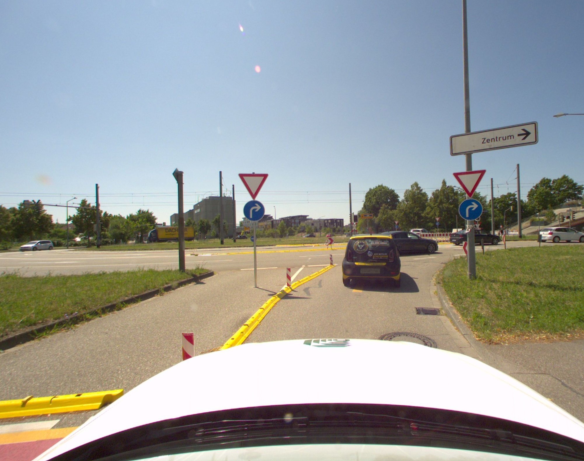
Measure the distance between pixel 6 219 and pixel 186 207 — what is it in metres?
72.2

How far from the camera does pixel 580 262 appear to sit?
961cm

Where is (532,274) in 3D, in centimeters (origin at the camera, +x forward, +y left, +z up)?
(752, -703, -127)

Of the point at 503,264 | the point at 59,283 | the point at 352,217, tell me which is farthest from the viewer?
the point at 352,217

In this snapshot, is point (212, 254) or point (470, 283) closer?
point (470, 283)

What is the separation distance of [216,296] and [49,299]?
11.2 feet

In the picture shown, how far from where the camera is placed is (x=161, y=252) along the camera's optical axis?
82.5 ft

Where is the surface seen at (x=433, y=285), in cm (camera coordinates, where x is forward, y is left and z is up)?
(699, -371, -141)

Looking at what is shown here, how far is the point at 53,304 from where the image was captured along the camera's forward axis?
19.2 feet

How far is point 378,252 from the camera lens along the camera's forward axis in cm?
733

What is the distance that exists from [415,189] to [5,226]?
8572 centimetres

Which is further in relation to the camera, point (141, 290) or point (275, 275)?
point (275, 275)

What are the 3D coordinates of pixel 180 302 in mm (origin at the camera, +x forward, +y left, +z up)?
(6699, 2465, -1594)

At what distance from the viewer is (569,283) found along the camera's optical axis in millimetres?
6053

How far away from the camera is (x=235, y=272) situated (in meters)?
11.5

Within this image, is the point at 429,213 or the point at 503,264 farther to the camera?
the point at 429,213

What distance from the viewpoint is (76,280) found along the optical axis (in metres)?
9.44

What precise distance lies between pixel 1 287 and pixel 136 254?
14.6 m

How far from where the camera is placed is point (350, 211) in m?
43.2

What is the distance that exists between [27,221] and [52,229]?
395cm

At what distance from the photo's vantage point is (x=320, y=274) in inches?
400

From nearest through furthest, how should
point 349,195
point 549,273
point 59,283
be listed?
point 549,273
point 59,283
point 349,195

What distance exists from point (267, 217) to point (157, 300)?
354 centimetres
